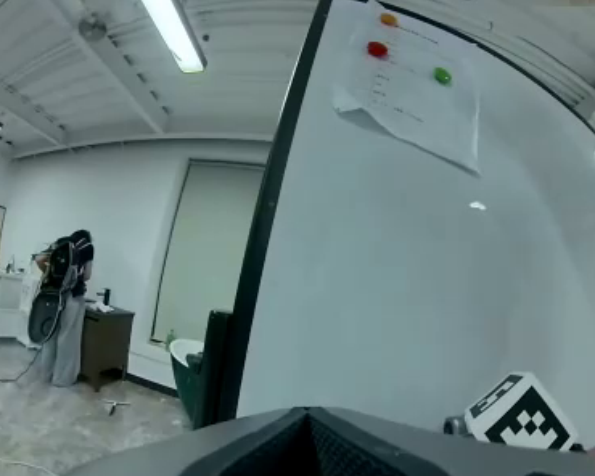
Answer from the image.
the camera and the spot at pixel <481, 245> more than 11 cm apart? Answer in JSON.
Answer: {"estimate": true}
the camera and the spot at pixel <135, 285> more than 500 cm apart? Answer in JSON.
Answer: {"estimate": false}
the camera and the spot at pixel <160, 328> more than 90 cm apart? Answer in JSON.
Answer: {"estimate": true}
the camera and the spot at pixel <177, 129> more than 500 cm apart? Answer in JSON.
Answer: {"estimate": false}
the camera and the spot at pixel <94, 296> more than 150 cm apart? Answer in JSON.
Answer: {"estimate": true}
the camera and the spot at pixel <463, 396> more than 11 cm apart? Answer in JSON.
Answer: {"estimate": true}
